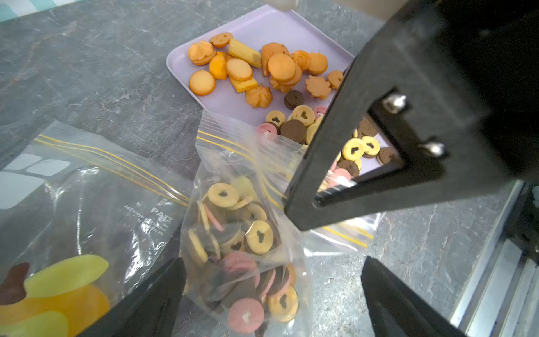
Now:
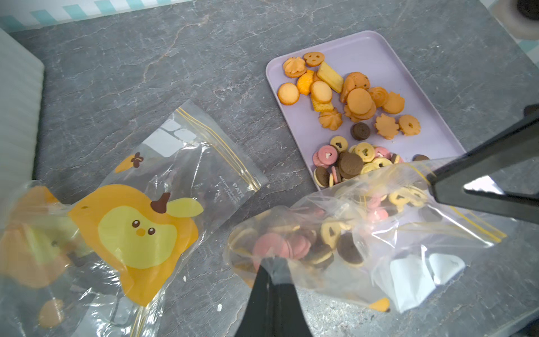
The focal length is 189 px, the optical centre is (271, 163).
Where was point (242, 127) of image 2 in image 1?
[153, 136]
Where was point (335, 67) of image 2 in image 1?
[248, 44]
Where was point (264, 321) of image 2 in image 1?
on the gripper
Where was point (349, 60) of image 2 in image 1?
[261, 34]
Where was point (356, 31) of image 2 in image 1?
[259, 7]
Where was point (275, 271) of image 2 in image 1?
moved
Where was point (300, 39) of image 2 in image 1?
[201, 25]
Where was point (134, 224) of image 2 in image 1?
out of view
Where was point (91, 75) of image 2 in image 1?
out of view
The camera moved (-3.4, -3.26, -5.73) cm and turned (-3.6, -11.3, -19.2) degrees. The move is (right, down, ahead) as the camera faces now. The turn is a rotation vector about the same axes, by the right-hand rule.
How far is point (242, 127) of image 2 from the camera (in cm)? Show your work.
Same point in image 1: (153, 136)
Lens distortion: small
With the camera's turn undone = (153, 136) rotated by (3.6, 11.3, 19.2) degrees = (213, 98)
Parallax in x = 213 - 242 = -29 px
Pixels from centre = 213 - 271 = -58 px
Depth = (focal length * move right - pixels from centre * move ahead) / parallax = (189 * (-3.4) - (-58) * (-5.73)) / (-29) = (-642.6 - 332.34) / (-29) = -974.94 / (-29) = 33.6 cm
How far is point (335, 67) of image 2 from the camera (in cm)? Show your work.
Same point in image 1: (248, 44)
Lens distortion: small, but non-square pixels can throw off triangulation
Estimated depth ≈ 38.1 cm
